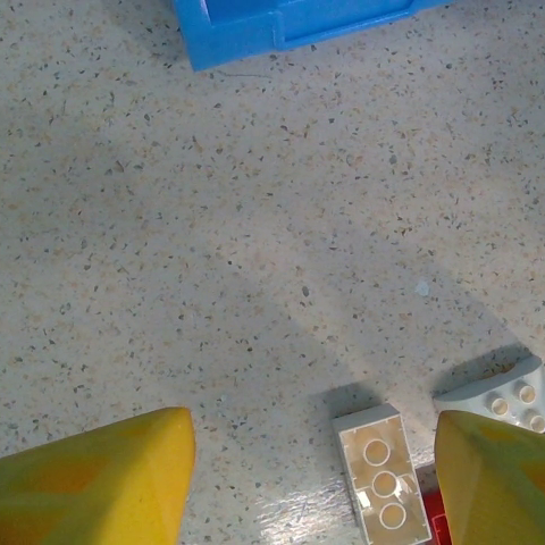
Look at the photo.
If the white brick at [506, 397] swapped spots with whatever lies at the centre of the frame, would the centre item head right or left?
Right.
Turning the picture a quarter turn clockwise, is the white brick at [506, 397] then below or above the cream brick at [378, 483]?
Below.
